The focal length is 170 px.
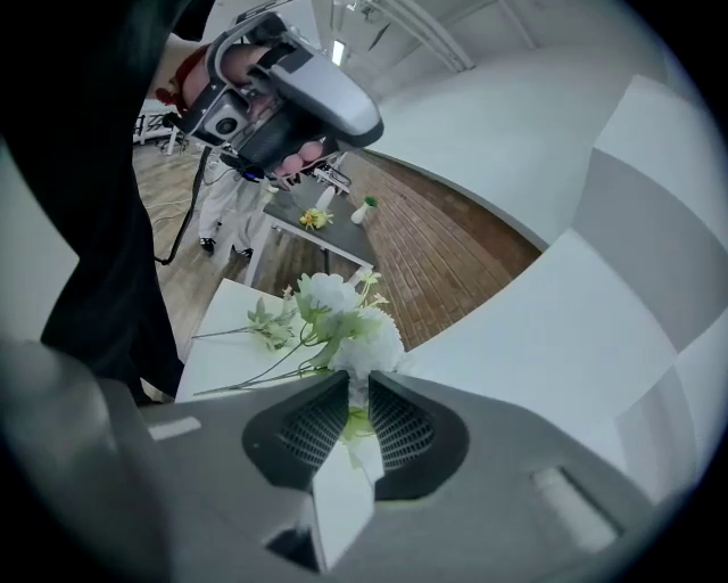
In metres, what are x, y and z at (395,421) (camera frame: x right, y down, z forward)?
(0.019, 0.073, 0.080)

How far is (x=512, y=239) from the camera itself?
0.512 metres

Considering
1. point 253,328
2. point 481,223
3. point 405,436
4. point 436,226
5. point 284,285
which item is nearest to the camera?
point 405,436

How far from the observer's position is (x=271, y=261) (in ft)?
5.029

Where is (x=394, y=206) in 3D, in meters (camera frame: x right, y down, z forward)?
(0.259, -0.645, 1.236)

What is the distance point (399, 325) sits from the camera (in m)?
0.856

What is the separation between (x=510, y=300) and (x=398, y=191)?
121.8 centimetres

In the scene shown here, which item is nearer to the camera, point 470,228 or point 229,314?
point 229,314

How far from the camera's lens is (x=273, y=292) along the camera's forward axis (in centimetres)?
135.2

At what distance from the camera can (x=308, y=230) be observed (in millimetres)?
897

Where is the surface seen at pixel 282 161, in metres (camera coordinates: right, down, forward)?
(-0.063, -0.104, 0.113)

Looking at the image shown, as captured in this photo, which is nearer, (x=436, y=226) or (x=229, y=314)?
(x=229, y=314)

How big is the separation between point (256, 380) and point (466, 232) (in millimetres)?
929

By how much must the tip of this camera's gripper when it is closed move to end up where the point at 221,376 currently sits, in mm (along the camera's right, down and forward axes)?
(-278, 123, 165)

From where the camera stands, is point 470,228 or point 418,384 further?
point 470,228

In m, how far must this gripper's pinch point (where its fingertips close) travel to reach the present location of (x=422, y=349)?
0.480

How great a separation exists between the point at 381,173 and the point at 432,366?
1875 mm

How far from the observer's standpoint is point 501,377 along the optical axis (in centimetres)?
30.6

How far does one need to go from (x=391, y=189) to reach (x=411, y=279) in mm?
927

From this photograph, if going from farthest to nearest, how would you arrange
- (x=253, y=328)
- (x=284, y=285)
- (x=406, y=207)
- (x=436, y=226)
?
1. (x=284, y=285)
2. (x=406, y=207)
3. (x=436, y=226)
4. (x=253, y=328)

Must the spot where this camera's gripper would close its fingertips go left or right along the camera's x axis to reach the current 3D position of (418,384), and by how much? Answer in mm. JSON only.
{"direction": "right", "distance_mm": 39}

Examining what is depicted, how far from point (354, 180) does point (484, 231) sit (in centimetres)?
220.3

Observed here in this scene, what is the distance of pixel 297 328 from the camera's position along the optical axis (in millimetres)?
375

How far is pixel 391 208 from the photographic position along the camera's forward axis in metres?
1.253

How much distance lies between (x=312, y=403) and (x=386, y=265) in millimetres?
1063

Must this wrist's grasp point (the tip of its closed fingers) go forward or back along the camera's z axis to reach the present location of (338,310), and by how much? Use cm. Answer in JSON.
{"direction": "forward", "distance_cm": 2.3}

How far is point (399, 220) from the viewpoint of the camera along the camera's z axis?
1.133 metres
